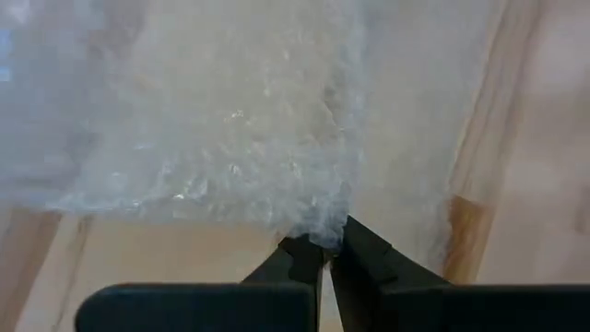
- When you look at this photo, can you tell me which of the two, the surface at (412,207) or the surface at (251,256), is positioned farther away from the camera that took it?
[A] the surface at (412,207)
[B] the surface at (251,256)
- [A] the surface at (412,207)
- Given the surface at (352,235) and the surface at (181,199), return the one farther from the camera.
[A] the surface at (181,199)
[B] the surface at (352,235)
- [A] the surface at (181,199)
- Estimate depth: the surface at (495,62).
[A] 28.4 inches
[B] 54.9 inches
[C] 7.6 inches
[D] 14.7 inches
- [C] 7.6 inches
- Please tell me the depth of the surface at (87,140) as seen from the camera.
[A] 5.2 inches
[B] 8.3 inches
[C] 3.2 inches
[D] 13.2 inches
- [A] 5.2 inches
